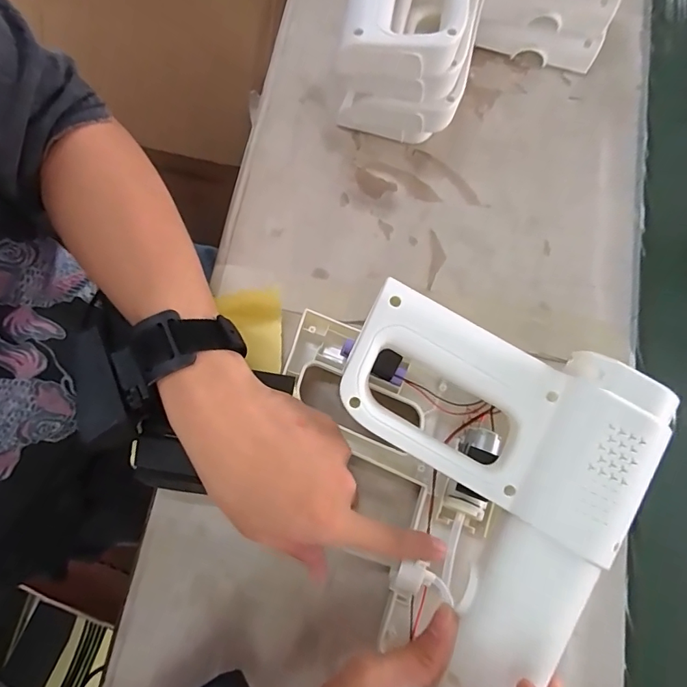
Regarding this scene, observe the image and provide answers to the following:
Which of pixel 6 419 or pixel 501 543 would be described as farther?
pixel 6 419

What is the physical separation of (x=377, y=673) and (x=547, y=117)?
0.454 m

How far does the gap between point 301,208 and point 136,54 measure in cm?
31.3

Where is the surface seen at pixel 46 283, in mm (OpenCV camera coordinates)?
(-230, -47, 343)

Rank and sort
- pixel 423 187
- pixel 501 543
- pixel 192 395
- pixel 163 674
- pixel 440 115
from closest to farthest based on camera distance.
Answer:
pixel 192 395 → pixel 501 543 → pixel 163 674 → pixel 440 115 → pixel 423 187

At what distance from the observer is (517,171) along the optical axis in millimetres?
422

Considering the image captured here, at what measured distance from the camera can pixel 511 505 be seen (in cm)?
27.0

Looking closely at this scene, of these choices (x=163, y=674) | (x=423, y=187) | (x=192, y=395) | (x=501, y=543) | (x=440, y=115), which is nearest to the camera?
(x=192, y=395)

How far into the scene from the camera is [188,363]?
0.247 m

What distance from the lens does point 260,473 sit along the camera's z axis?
240 millimetres

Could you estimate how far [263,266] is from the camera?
38.5 centimetres

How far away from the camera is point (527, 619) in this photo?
0.258m

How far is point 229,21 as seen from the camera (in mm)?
486

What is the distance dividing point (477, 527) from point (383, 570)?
73mm

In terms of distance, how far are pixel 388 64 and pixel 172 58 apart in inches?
12.43

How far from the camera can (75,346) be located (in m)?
0.369

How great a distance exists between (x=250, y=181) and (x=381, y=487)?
0.899 ft

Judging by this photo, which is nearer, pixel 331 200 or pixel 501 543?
pixel 501 543

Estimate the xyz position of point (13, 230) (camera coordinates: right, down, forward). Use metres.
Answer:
(-0.226, -0.078, 0.301)

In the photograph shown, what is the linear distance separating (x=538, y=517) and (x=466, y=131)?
33.3cm

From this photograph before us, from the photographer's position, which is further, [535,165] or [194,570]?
[535,165]

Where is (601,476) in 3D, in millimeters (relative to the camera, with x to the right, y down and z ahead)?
(136, 70, 260)

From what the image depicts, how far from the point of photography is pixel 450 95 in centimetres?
37.3
